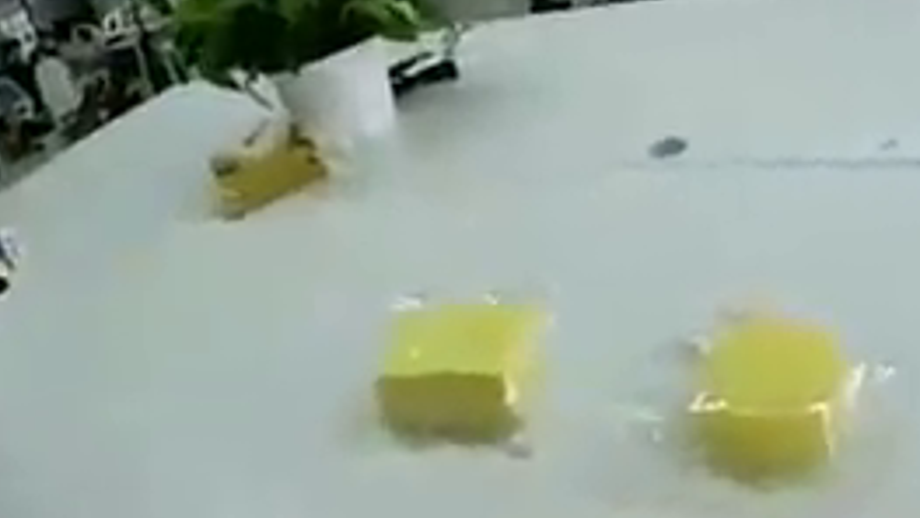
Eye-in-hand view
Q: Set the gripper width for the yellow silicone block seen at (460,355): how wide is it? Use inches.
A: About 3.6 inches.
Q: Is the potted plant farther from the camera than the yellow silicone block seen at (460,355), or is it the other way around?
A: The potted plant.
